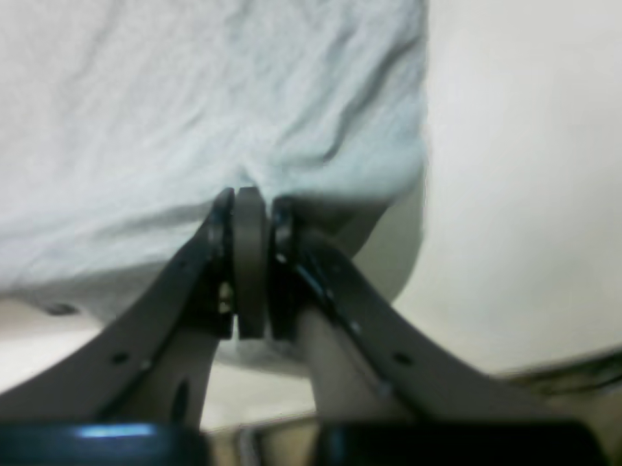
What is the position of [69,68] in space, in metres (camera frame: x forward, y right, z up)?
(0.281, -0.203, 0.138)

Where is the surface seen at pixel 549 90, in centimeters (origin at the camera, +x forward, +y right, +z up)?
(21.8, 13.8, 8.3)

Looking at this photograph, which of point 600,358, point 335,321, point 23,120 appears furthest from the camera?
point 23,120

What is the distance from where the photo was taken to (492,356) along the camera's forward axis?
21.0cm

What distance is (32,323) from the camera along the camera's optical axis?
248 mm

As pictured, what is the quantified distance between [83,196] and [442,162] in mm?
261

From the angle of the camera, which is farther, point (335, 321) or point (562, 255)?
point (562, 255)

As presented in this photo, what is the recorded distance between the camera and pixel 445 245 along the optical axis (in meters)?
0.219

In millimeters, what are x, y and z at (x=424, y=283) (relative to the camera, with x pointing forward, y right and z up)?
(219, 67, -30)

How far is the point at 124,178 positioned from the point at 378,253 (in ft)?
0.639

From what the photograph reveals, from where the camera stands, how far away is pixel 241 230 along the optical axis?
0.301ft

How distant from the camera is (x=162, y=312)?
0.219 ft

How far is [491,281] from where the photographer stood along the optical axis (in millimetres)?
214

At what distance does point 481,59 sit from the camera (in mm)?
226

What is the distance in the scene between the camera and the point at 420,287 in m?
0.219

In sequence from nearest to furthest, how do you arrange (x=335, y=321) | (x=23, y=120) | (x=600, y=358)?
(x=335, y=321)
(x=600, y=358)
(x=23, y=120)

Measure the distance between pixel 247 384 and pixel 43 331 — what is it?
0.159m

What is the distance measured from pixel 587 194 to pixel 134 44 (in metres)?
0.327

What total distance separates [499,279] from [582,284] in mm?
42

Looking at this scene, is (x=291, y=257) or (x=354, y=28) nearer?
(x=291, y=257)

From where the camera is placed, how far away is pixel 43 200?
10.59 inches

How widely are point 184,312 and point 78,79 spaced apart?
305mm
